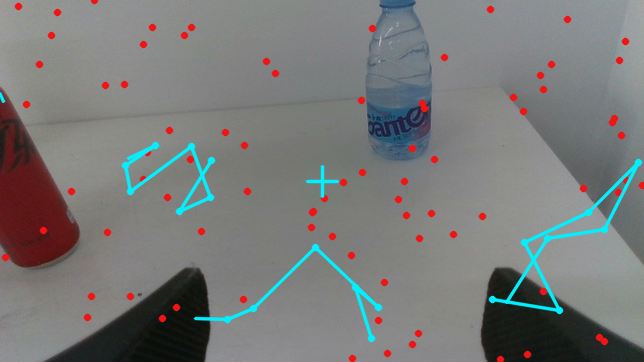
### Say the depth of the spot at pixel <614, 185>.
61.3 centimetres.

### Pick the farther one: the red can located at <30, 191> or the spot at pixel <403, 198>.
The spot at pixel <403, 198>.

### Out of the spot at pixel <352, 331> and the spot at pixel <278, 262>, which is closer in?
The spot at pixel <352, 331>.

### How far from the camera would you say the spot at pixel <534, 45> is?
58.1 centimetres.

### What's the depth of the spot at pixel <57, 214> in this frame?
37.5 centimetres.

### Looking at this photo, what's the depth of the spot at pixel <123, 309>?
32.9 centimetres.

